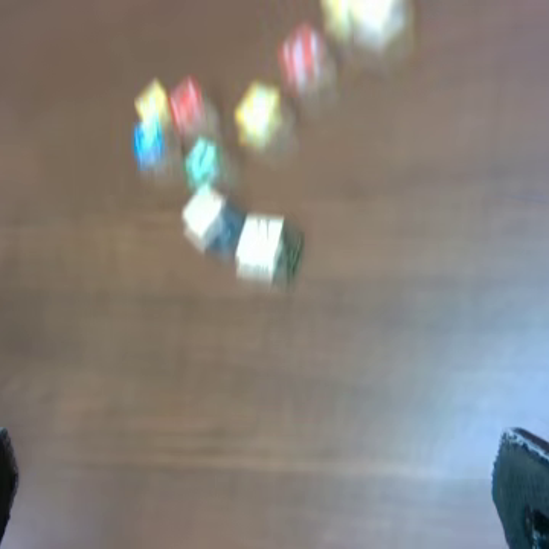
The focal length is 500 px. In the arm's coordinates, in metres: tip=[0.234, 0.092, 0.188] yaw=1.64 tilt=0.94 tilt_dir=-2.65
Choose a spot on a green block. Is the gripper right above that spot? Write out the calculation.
Green block: pixel (203, 160)
Going straight down, the gripper lands at: (438, 472)
Error right in the picture ≈ -0.139 m
Error up in the picture ≈ 0.221 m
Picture right, in the arm's axes = (cos(yaw), sin(yaw)) = (cos(1.64), sin(1.64)) = (-0.069, 0.998)
Picture up, in the arm's axes = (-sin(yaw), cos(yaw)) = (-0.998, -0.069)
Move = error right × picture right + error up × picture up = -0.139 × (-0.069, 0.998) + 0.221 × (-0.998, -0.069) = (-0.211, -0.154) m
Target = tip + move = (0.234, 0.092) + (-0.211, -0.154) = (0.023, -0.062) m
Length of the move = √((-0.211)² + (-0.154)²) = 0.261 m
Lined up (within 0.02 m)? 0.261 ≥ 0.02, so no
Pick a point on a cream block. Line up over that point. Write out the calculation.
Cream block: pixel (264, 249)
Going straight down, the gripper lands at: (438, 472)
Error right in the picture ≈ -0.086 m
Error up in the picture ≈ 0.134 m
Picture right, in the arm's axes = (cos(yaw), sin(yaw)) = (cos(1.64), sin(1.64)) = (-0.069, 0.998)
Picture up, in the arm's axes = (-sin(yaw), cos(yaw)) = (-0.998, -0.069)
Move = error right × picture right + error up × picture up = -0.086 × (-0.069, 0.998) + 0.134 × (-0.998, -0.069) = (-0.128, -0.095) m
Target = tip + move = (0.234, 0.092) + (-0.128, -0.095) = (0.106, -0.003) m
Length of the move = √((-0.128)² + (-0.095)²) = 0.159 m
Lined up already (within 0.02 m)? 0.159 ≥ 0.02, so no
